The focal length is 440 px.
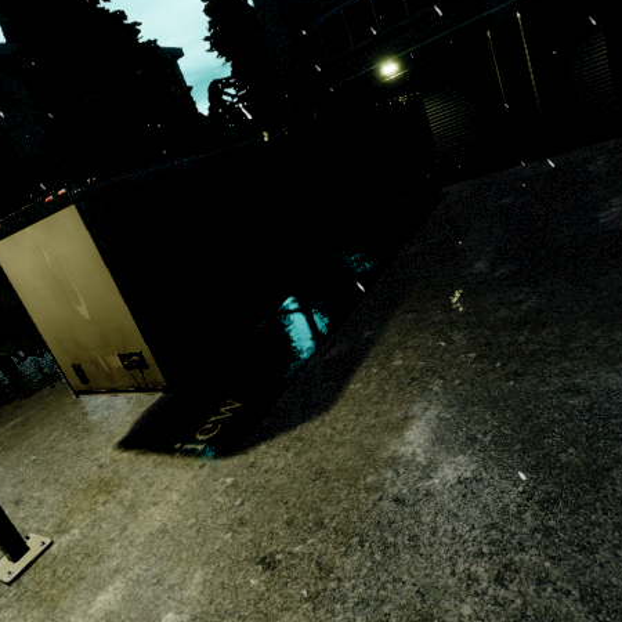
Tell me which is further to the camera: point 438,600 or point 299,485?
point 299,485

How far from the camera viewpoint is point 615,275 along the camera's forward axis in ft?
20.2

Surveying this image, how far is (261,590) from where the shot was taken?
3733 millimetres

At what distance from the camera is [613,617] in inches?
106

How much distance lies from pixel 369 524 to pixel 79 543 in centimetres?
343

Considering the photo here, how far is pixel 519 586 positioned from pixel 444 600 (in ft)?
1.62

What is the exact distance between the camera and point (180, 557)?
4.40 metres

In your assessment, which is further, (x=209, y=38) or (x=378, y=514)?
(x=209, y=38)

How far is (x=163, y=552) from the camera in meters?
4.55

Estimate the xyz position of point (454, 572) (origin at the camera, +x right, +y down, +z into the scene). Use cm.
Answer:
(101, 184, 328)

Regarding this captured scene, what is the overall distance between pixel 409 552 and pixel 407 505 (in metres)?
0.45

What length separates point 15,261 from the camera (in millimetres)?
5549

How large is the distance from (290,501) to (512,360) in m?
2.97

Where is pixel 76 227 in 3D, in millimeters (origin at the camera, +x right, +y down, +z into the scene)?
(-2505, -907, 4663)

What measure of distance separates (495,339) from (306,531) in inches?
133

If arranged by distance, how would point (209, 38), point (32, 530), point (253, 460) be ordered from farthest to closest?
point (209, 38), point (32, 530), point (253, 460)

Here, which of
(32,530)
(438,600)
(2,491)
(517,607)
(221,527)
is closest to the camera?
(517,607)

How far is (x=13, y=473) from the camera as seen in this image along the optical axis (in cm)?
754

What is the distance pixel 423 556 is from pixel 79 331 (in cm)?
460

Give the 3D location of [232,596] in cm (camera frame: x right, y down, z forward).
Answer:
(-64, 231, 379)

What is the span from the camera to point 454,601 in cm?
310

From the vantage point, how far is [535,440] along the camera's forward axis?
4071 mm

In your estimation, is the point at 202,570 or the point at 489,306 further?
the point at 489,306
